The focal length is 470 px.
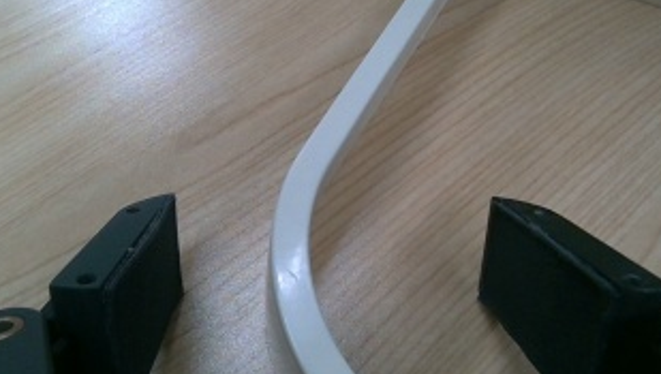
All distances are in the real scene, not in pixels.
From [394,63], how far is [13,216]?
0.098 metres

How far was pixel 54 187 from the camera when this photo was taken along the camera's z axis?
0.113 meters

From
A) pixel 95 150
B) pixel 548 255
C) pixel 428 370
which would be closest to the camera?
pixel 548 255

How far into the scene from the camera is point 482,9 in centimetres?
15.9

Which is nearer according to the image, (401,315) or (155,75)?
(401,315)

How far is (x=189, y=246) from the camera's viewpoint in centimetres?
10.8

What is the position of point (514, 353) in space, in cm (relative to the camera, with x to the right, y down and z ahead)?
(3.9, 3.6, 10.1)

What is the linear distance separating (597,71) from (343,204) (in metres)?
0.092

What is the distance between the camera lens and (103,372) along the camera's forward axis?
0.063m

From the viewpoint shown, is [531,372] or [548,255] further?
[531,372]

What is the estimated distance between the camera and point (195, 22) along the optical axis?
0.148m

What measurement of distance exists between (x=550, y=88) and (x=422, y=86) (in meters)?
0.038

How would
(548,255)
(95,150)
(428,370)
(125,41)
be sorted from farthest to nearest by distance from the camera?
(125,41) → (95,150) → (428,370) → (548,255)

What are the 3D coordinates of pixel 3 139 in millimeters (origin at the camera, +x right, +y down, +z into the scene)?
(-89, -13, 119)

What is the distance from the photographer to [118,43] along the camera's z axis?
0.141m

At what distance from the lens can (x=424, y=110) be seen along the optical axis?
0.135 metres

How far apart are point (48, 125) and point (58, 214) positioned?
0.030m

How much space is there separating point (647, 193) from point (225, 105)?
114 millimetres

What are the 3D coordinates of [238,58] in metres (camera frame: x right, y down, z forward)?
(-0.028, -0.039, 0.141)

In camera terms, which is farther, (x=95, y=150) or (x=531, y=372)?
(x=95, y=150)

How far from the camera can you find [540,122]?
0.445 feet

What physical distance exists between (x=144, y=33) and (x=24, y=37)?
1.49 inches

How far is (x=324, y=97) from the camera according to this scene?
135mm
